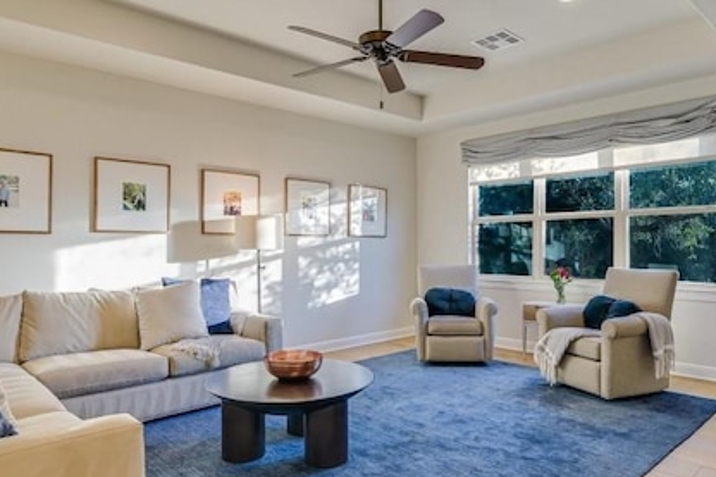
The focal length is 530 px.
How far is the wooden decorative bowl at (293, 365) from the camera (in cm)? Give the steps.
Opposite edges: (264, 363), (322, 363)
Physical span ≈ 31.0 cm
Span in pixels = 322 - 264 = 58 px
Depth = focal length · physical span / span in pixels = 530 · 31.0 / 58 = 283.3 cm
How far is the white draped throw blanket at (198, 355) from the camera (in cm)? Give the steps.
Opposite edges: (174, 343), (219, 363)
Physical span ≈ 33.3 cm
Span in pixels = √((219 - 174)² + (363 - 343)²) = 49 px
Depth = focal length · physical span / span in pixels = 530 · 33.3 / 49 = 360.2 cm
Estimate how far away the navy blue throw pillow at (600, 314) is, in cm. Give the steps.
Opposite edges: (603, 294), (589, 328)
Physical span ≈ 30.9 cm
Span in pixels = √((603 - 589)² + (328 - 294)²) = 37 px
Depth = focal length · physical span / span in pixels = 530 · 30.9 / 37 = 442.6 cm
